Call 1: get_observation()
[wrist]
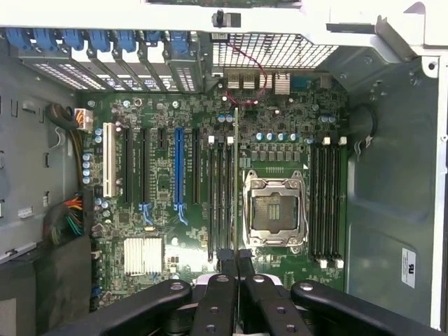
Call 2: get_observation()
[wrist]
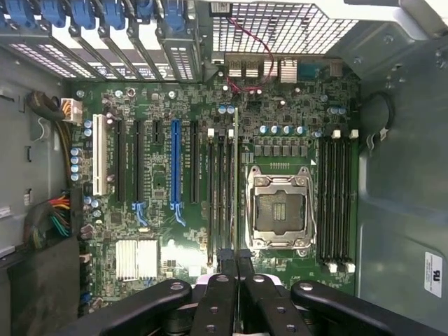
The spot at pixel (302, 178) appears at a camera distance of 30.9 centimetres.
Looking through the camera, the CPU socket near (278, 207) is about 30.9 centimetres away.
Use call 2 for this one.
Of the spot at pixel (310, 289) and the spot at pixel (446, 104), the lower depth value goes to the spot at pixel (310, 289).
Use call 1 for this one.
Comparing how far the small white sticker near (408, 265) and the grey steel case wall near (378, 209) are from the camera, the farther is the grey steel case wall.
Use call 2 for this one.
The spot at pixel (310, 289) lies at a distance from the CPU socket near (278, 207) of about 21.3 centimetres.
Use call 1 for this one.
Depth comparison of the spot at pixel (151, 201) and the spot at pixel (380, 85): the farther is the spot at pixel (151, 201).
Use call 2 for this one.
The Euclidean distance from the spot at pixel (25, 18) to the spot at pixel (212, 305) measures 21.5 centimetres.
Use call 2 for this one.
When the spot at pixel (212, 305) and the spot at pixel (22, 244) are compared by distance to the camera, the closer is the spot at pixel (212, 305).
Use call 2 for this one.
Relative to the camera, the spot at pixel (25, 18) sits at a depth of 18.2 centimetres.
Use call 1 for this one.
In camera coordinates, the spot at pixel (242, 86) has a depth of 32.5 centimetres.
